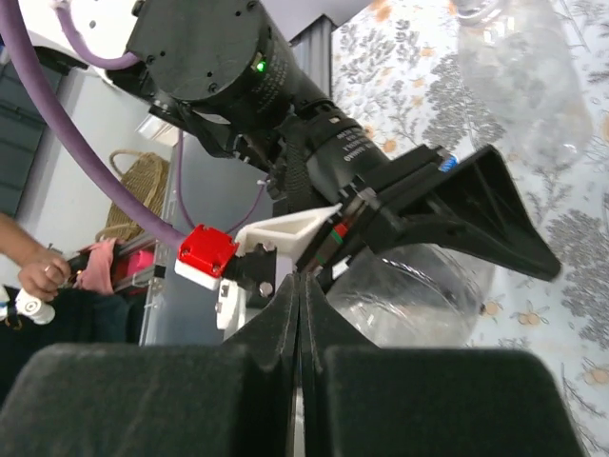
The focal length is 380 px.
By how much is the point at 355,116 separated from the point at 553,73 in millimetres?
260

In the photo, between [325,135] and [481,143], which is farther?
[481,143]

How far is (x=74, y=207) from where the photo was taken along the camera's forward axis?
1.911m

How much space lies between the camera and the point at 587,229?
0.319 meters

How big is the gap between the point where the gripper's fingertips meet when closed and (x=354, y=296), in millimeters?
64

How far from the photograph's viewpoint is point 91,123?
194.6 cm

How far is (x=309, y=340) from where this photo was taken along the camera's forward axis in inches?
3.21

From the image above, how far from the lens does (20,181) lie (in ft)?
5.821

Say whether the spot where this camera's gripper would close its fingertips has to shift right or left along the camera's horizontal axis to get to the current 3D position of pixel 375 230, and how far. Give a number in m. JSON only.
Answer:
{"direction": "right", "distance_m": 0.031}

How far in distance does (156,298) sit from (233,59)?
0.785 meters

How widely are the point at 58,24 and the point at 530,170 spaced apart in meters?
0.423

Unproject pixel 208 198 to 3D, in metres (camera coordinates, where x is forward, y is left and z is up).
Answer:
(0.825, 0.212, 0.075)

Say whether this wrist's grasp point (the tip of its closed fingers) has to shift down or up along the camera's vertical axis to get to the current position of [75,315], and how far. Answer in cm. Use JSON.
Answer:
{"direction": "down", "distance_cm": 17.5}

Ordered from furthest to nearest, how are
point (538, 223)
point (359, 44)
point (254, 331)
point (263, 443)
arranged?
point (359, 44)
point (538, 223)
point (254, 331)
point (263, 443)

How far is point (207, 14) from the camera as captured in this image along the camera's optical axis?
0.152 metres

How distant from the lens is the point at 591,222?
0.319m

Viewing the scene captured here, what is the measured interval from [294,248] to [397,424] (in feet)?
0.479

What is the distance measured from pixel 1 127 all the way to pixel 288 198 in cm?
217.6

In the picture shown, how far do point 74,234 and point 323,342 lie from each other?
7.031 feet

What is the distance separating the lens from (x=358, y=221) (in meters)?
0.165

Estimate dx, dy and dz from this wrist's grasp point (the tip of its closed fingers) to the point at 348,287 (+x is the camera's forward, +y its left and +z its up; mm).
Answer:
(59, -26, -11)

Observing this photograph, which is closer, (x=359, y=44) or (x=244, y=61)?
(x=244, y=61)

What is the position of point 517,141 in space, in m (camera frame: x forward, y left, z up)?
(0.383, -0.219, 0.094)

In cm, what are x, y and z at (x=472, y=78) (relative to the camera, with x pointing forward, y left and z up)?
(44.2, -20.0, 18.4)

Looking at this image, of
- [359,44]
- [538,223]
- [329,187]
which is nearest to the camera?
[329,187]

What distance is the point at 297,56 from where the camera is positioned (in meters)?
0.730

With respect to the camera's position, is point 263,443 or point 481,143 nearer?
point 263,443
